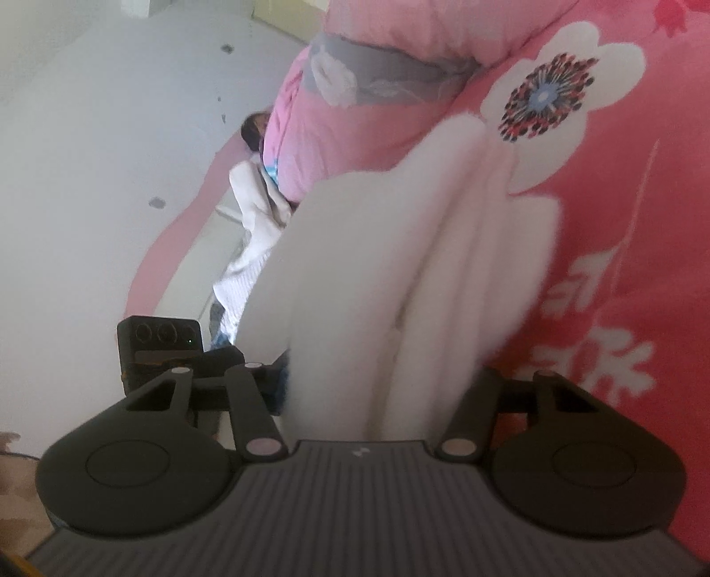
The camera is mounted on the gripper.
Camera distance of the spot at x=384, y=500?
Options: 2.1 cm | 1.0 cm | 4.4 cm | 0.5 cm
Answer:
4.4 cm
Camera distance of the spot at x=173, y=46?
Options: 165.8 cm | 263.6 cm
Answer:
165.8 cm
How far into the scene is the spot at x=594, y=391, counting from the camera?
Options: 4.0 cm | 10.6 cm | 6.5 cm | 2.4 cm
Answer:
10.6 cm
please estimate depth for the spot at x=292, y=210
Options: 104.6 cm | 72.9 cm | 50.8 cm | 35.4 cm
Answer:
72.9 cm
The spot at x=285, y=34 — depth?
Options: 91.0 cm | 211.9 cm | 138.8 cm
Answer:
211.9 cm
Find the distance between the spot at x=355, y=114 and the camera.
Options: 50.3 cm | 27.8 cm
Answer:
50.3 cm
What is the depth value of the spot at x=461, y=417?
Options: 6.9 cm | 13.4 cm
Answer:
6.9 cm
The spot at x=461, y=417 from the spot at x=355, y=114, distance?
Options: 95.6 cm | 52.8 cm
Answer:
52.8 cm
